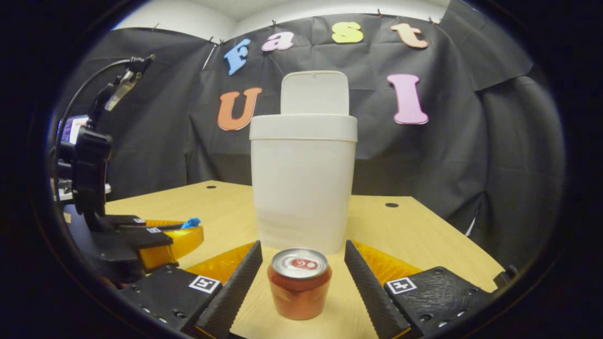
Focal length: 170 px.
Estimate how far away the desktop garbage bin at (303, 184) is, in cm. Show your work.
True size ≈ 18.4 cm
Edge pixels: (250, 156), (354, 164)
Size in the image = √((354 − 250)² + (164 − 156)²) = 104 px
Depth = focal length × true size ÷ size in the image = 170 × 18.4 ÷ 104 = 30.1 cm
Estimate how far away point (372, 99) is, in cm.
68.7
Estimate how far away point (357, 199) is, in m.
0.67
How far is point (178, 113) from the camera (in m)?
0.88
